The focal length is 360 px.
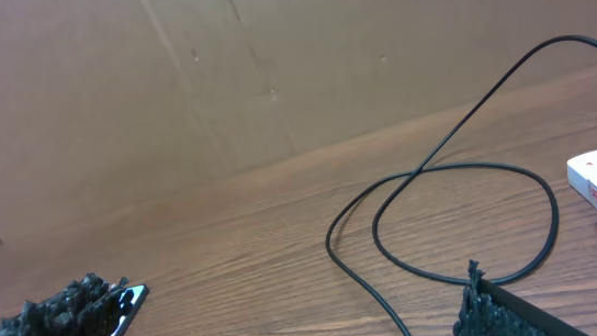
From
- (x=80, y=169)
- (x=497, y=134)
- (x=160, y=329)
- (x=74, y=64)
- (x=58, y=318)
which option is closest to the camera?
(x=58, y=318)

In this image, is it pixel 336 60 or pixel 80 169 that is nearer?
pixel 336 60

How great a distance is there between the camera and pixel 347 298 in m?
0.33

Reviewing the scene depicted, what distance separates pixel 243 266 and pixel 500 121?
0.39 meters

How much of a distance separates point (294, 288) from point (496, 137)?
1.051 feet

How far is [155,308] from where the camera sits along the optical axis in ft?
1.39

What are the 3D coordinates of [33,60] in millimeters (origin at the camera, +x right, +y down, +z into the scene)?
(-494, -201, 648)

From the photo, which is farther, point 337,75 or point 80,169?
point 80,169

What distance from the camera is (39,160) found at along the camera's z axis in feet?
2.48

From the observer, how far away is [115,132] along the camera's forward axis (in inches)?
27.45

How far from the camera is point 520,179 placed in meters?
0.37

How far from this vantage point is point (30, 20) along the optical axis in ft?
2.02

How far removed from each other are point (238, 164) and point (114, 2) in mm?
348

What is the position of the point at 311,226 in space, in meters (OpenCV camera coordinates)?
(0.017, 0.073, 0.445)

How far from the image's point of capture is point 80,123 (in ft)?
2.29

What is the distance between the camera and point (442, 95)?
58.0 cm

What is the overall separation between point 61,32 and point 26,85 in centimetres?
14.8
